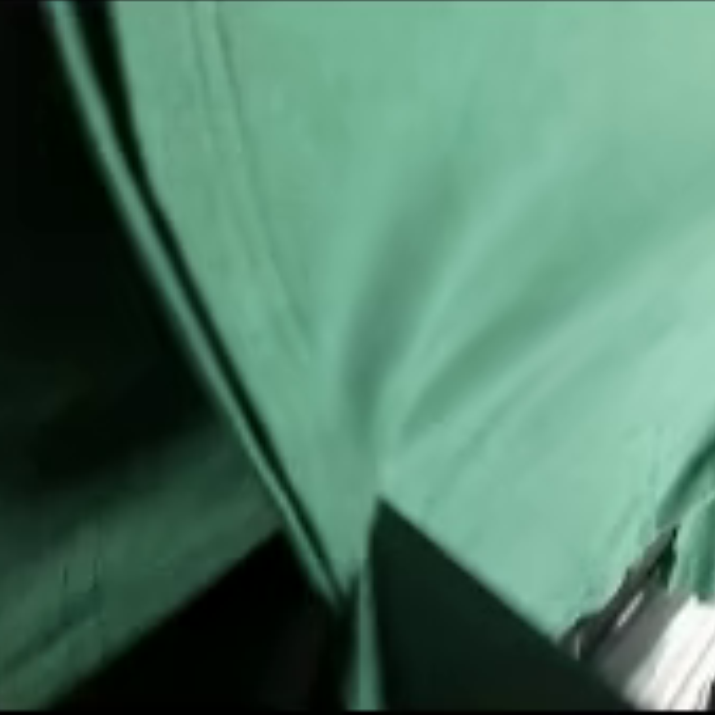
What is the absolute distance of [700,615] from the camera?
2.330 feet

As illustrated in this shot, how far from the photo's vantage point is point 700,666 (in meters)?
0.73

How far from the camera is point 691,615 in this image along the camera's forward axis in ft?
2.25

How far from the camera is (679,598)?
0.66m
